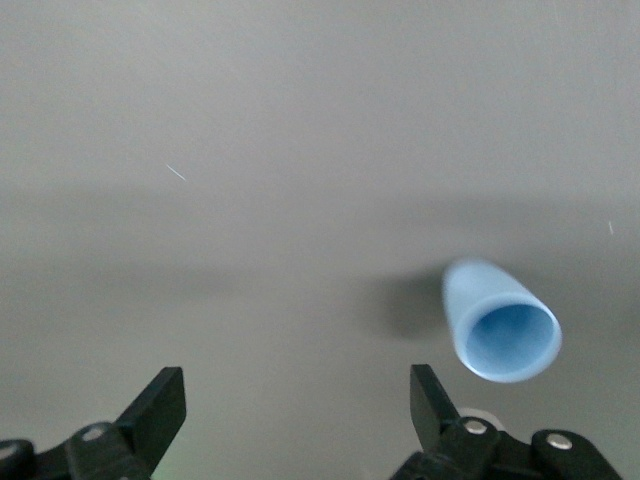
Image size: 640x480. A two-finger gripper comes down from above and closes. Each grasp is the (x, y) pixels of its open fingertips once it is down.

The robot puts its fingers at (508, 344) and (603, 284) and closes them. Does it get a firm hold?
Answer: No

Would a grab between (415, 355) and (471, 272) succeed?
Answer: No

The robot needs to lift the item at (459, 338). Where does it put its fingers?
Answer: [[451, 350], [548, 297]]

